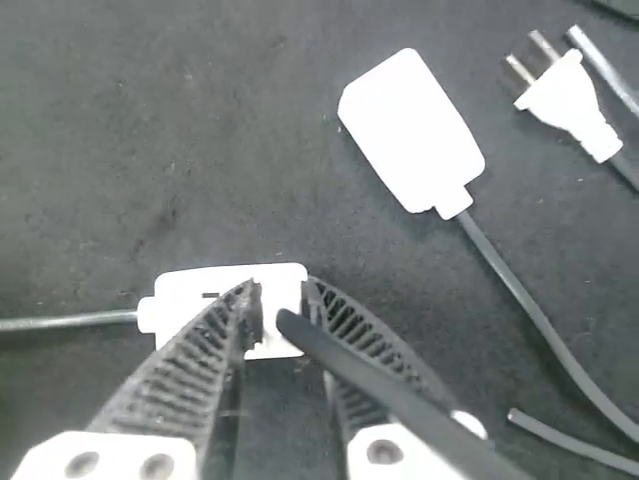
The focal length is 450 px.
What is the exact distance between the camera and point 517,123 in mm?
172

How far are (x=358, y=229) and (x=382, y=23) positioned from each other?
8.2cm

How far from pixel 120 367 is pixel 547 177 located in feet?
0.561

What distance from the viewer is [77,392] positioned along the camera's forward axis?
0.533ft

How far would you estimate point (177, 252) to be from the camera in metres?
0.168

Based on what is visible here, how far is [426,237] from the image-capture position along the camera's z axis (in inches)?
6.60

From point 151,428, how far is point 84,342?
10.0 cm

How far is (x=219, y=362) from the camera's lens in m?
0.097

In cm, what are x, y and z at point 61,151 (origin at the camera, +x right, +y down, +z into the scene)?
(-9.6, -3.1, 17.4)

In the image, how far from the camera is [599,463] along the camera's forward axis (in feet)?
0.516

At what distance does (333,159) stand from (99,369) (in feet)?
0.375

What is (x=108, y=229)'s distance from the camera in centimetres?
16.9

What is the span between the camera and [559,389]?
0.526 ft

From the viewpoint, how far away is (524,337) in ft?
0.534

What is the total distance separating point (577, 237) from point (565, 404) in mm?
59

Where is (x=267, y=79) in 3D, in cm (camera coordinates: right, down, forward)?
(-1.8, -6.0, 17.6)

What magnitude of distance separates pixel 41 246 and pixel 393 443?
0.494ft

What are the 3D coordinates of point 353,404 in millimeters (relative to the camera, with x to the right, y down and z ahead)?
(8, 33, 87)
